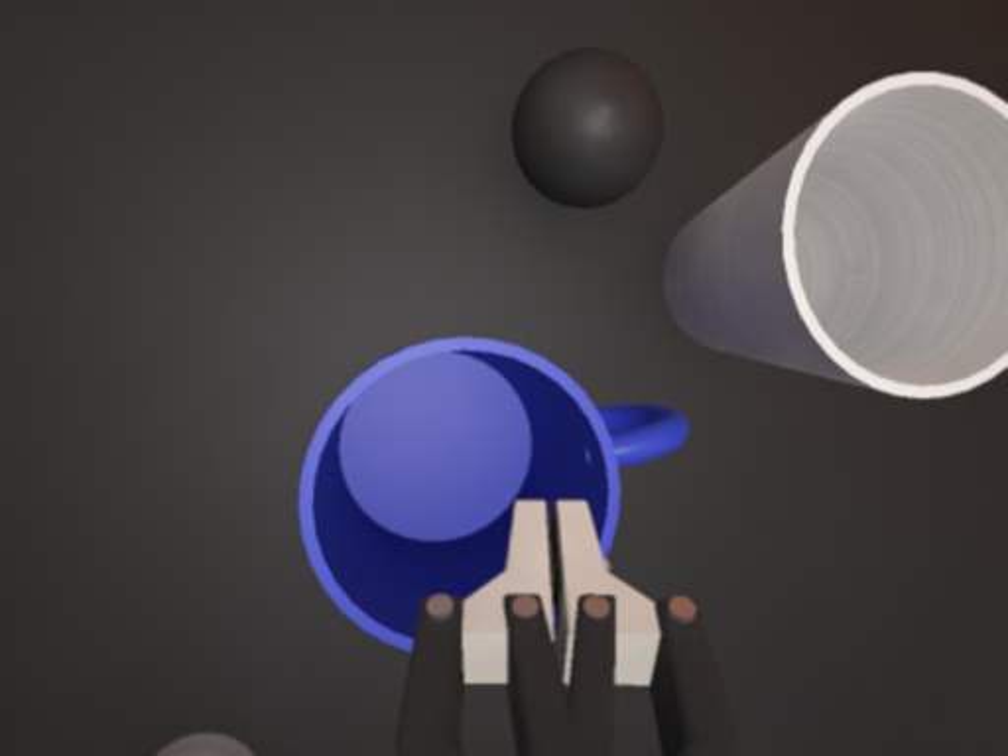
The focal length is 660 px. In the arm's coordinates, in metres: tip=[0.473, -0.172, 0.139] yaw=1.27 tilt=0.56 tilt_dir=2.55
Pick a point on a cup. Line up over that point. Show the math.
Cup: pixel (863, 245)
Spot straight below the gripper: (478, 450)
Gap right in the picture ≈ 0.138 m
Gap up in the picture ≈ 0.079 m
Picture right, in the arm's axes = (cos(yaw), sin(yaw)) = (cos(1.27), sin(1.27)) = (0.296, 0.955)
Picture up, in the arm's axes = (-sin(yaw), cos(yaw)) = (-0.955, 0.296)
Move = gap right · picture right + gap up · picture up = 0.138 · (0.296, 0.955) + 0.079 · (-0.955, 0.296) = (-0.035, 0.155) m
Target = tip + move = (0.473, -0.172) + (-0.035, 0.155) = (0.438, -0.017) m
Length of the move = √((-0.035)² + 0.155²) = 0.159 m
Already lined up (within 0.02 m)? 0.159 ≥ 0.02, so no
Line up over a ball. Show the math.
Ball: pixel (587, 128)
Spot straight below the gripper: (478, 450)
Gap right in the picture ≈ 0.027 m
Gap up in the picture ≈ 0.111 m
Picture right, in the arm's axes = (cos(yaw), sin(yaw)) = (cos(1.27), sin(1.27)) = (0.296, 0.955)
Picture up, in the arm's axes = (-sin(yaw), cos(yaw)) = (-0.955, 0.296)
Move = gap right · picture right + gap up · picture up = 0.027 · (0.296, 0.955) + 0.111 · (-0.955, 0.296) = (-0.098, 0.059) m
Target = tip + move = (0.473, -0.172) + (-0.098, 0.059) = (0.375, -0.113) m
Length of the move = √((-0.098)² + 0.059²) = 0.114 m
Already lined up (within 0.02 m)? 0.114 ≥ 0.02, so no
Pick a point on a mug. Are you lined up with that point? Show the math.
Mug: pixel (455, 473)
Spot straight below the gripper: (478, 450)
Gap right in the picture ≈ -0.010 m
Gap up in the picture ≈ -0.008 m
Picture right, in the arm's axes = (cos(yaw), sin(yaw)) = (cos(1.27), sin(1.27)) = (0.296, 0.955)
Picture up, in the arm's axes = (-sin(yaw), cos(yaw)) = (-0.955, 0.296)
Move = gap right · picture right + gap up · picture up = -0.010 · (0.296, 0.955) + (-0.008) · (-0.955, 0.296) = (0.005, -0.012) m
Target = tip + move = (0.473, -0.172) + (0.005, -0.012) = (0.478, -0.184) m
Length of the move = √(0.005² + (-0.012)²) = 0.013 m
Lined up (within 0.02 m)? 0.013 < 0.02, so yes
